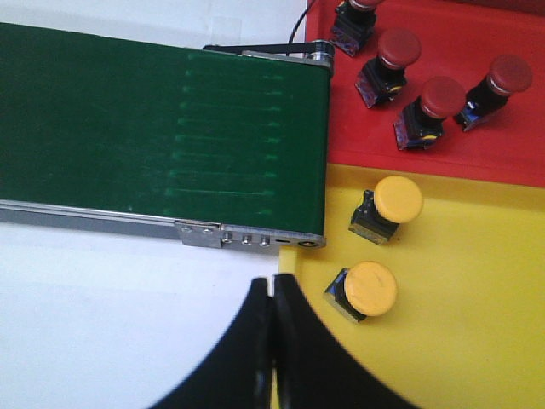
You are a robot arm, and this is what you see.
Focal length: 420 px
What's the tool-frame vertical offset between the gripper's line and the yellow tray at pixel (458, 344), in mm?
down: 174
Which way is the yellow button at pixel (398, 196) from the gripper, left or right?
right
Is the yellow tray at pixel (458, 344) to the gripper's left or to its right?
right
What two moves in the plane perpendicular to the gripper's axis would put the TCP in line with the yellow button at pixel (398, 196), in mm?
right: 93; down: 42
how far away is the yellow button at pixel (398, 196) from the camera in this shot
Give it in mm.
319
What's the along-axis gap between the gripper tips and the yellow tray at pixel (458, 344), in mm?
195
